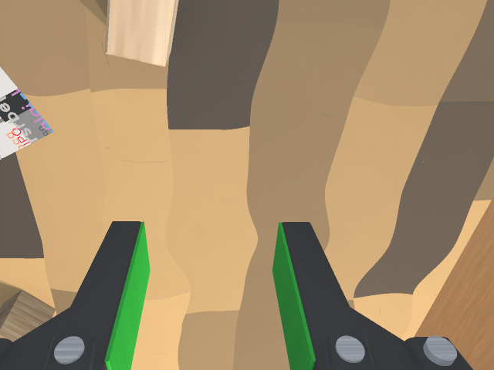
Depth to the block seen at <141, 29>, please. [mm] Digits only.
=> 161
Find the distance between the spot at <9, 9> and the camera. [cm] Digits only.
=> 18.0
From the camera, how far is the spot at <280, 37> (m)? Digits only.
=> 0.202
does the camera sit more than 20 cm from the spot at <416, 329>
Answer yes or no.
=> yes
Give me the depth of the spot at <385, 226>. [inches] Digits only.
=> 11.3
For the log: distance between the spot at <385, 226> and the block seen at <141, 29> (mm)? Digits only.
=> 225
